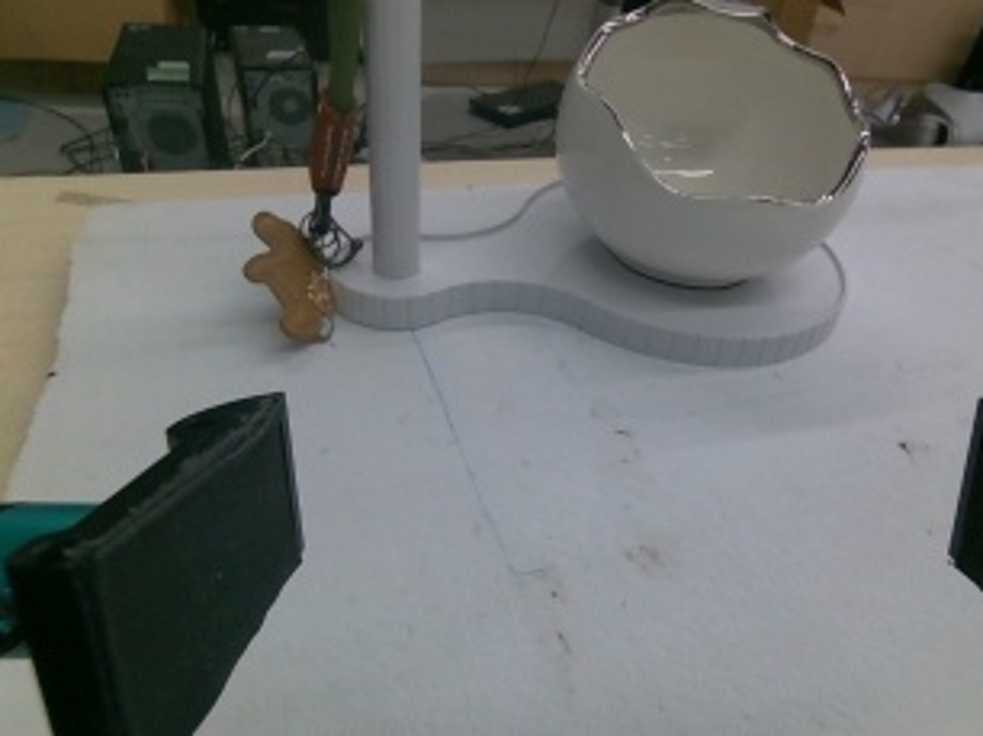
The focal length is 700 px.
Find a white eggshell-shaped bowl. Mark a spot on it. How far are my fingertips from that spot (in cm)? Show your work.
Where the fingertips would meet: at (615, 431), depth ≈ 11.4 cm
White eggshell-shaped bowl: at (711, 146), depth ≈ 36.4 cm
Ahead = object depth - fingertip depth = 36.4 - 11.4 = 25.0 cm
Right of the fingertips ≈ 7.2 cm
Down from the fingertips ≈ -13.3 cm
Straight-line distance = √(ahead² + right² + down²) = √(25.0² + 7.2² + (-13.3)²) = 29.2 cm
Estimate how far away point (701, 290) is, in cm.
32.4
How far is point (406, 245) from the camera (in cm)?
29.4
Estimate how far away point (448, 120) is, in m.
2.19
